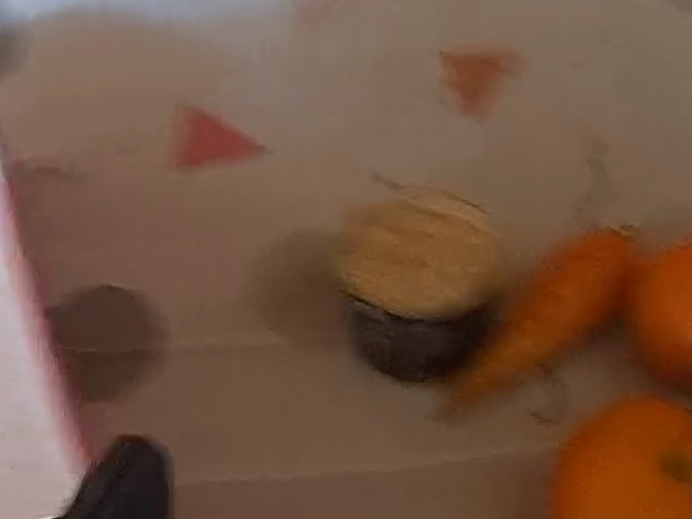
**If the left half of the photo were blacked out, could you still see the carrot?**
Yes.

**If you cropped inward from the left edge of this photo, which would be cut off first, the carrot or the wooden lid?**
The wooden lid.

